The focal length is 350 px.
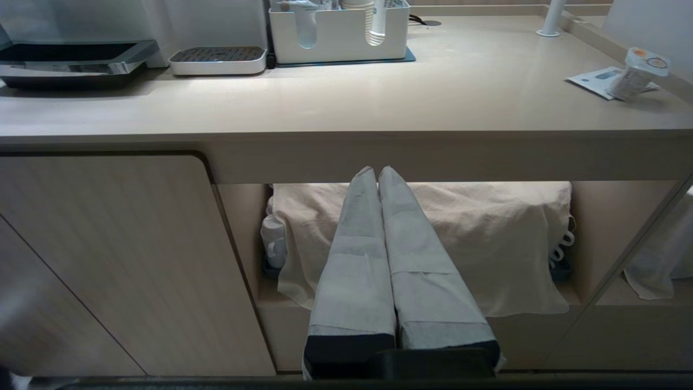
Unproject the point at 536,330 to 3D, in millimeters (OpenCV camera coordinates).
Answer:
(509, 353, 939)

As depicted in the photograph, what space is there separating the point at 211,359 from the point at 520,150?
0.98m

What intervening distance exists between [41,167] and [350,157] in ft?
1.65

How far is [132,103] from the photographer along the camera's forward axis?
618 mm

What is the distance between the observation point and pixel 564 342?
991mm

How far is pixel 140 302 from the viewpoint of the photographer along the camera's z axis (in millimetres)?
831

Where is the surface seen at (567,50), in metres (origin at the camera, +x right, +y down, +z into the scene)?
(0.508, -0.342, 0.802)

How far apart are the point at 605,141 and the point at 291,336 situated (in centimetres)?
83.3

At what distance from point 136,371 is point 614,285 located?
1398 millimetres

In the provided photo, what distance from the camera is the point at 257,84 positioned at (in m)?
0.68

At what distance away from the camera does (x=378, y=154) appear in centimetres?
55.8

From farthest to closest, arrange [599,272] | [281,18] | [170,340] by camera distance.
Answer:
[170,340]
[599,272]
[281,18]

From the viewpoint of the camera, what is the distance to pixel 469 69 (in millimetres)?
722

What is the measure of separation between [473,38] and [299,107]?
550mm

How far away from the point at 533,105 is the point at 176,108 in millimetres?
606

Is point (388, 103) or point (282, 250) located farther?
point (282, 250)

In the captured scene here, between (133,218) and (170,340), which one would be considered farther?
(170,340)

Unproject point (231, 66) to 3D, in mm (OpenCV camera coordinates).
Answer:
(-229, -263, 697)

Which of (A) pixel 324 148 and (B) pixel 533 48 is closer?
(A) pixel 324 148

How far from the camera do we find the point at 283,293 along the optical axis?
892mm

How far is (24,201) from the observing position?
2.036 feet

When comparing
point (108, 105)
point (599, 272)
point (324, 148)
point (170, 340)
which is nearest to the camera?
point (324, 148)

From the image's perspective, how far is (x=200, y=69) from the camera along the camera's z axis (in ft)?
2.29
